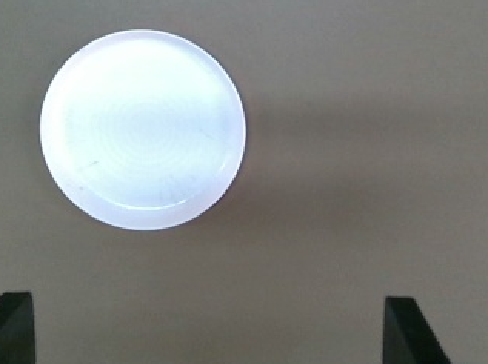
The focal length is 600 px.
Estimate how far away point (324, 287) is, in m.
0.58
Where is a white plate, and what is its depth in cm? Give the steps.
Position in the image: (143, 129)
Endpoints: (40, 129), (245, 129)
Size in pixels = 245 − 40 = 205 px
True size ≈ 18.6 cm
Distance from the camera = focal length × true size ÷ size in pixels = 600 × 18.6 ÷ 205 = 54.4 cm
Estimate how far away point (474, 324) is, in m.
0.59
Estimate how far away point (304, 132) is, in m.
0.56
